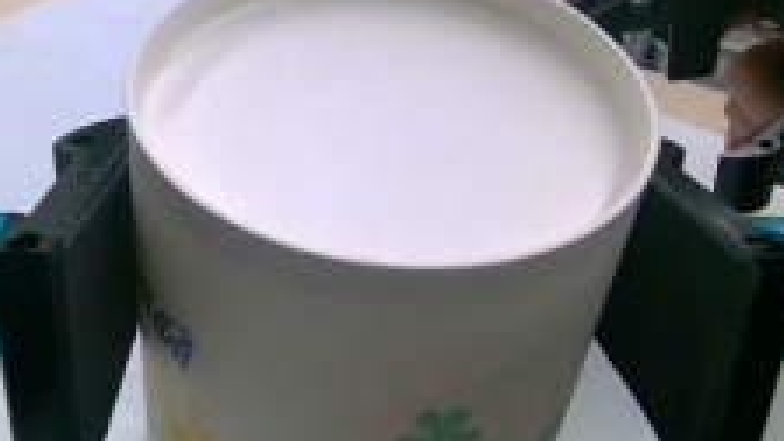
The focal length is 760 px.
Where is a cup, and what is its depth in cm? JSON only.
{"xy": [390, 271], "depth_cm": 6.7}
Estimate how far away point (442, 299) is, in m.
0.069
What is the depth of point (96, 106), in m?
0.438
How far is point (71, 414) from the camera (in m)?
0.080
